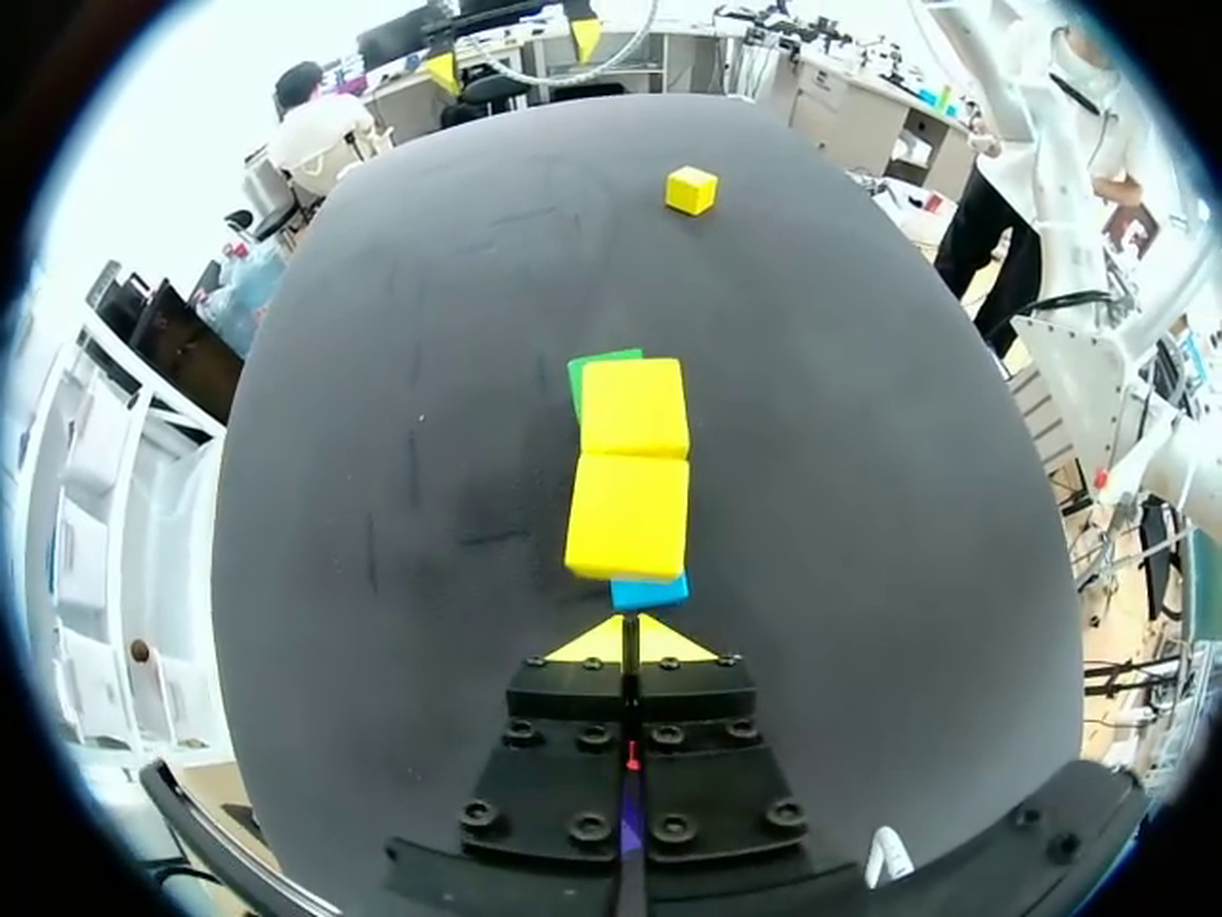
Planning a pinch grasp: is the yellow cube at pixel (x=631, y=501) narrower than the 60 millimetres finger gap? Yes
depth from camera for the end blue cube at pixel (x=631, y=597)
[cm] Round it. 15 centimetres
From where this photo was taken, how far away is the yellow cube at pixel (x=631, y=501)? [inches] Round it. 4 inches
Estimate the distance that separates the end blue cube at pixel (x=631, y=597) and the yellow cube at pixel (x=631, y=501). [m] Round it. 0.06 metres
